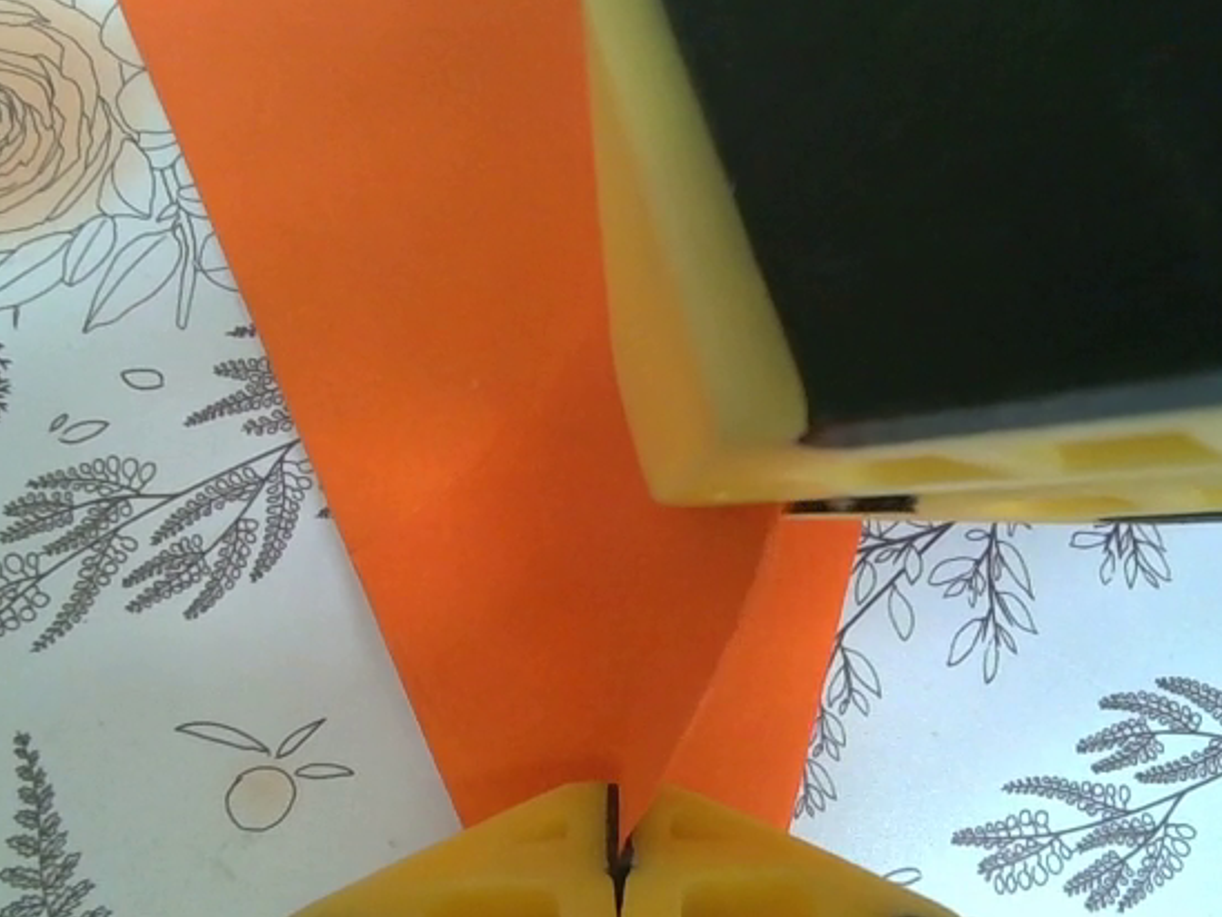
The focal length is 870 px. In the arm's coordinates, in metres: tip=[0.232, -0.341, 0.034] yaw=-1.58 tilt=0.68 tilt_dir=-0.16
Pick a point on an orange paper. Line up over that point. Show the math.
Orange paper: pixel (383, 130)
Going straight down, the gripper lands at: (600, 806)
Gap right in the image: about -0.032 m
Gap up in the image: about 0.096 m
Image right, in the arm's axes = (cos(yaw), sin(yaw)) = (cos(-1.58), sin(-1.58)) = (-0.009, -1.000)
Image up, in the arm's axes = (-sin(yaw), cos(yaw)) = (1.000, -0.009)
Move = gap right * image right + gap up * image up = -0.032 * (-0.009, -1.000) + 0.096 * (1.000, -0.009) = (0.096, 0.031) m
Goal = tip + move = (0.232, -0.341) + (0.096, 0.031) = (0.328, -0.310) m
Distance to move = sqrt(0.096^2 + 0.031^2) = 0.101 m
Lined up to begin with (within 0.02 m)? 0.101 >= 0.02, so no
